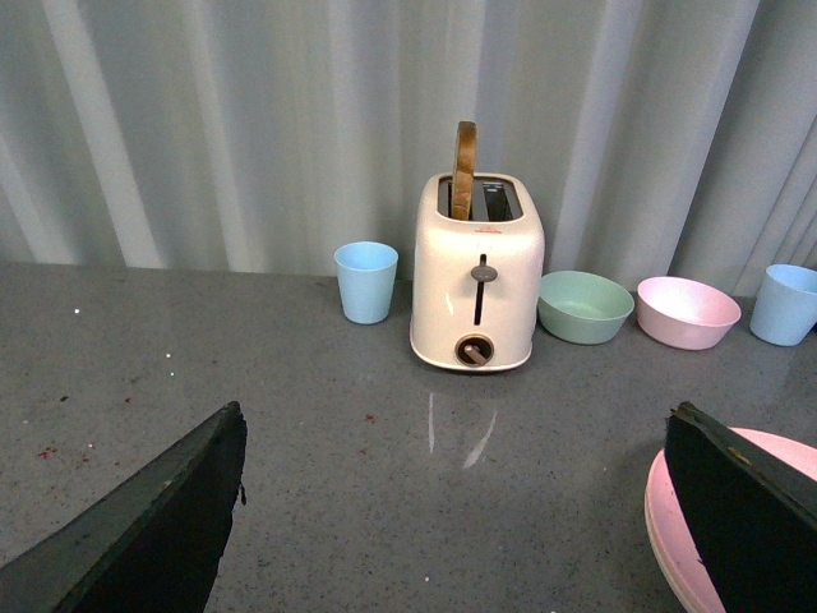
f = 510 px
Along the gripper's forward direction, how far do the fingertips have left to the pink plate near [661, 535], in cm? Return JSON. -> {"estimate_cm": 16.1}
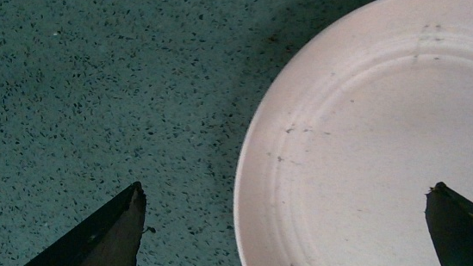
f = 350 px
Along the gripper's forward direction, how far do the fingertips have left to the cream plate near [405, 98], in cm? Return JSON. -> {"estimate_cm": 10.6}
